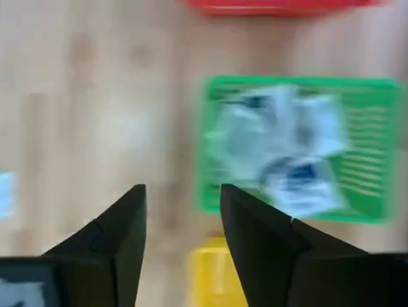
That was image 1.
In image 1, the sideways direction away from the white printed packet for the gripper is left.
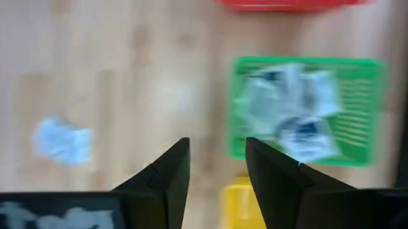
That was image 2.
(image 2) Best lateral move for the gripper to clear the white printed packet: left.
